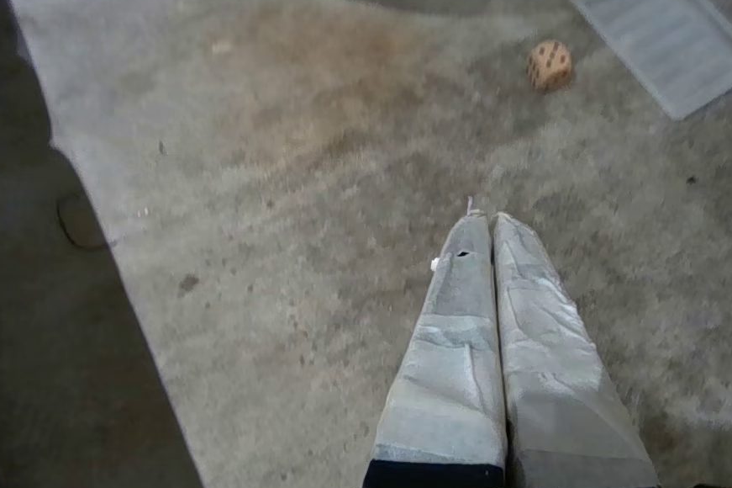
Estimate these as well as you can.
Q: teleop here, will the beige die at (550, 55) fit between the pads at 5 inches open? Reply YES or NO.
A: YES
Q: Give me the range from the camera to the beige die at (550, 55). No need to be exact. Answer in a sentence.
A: The camera is 30 inches from the beige die at (550, 55).
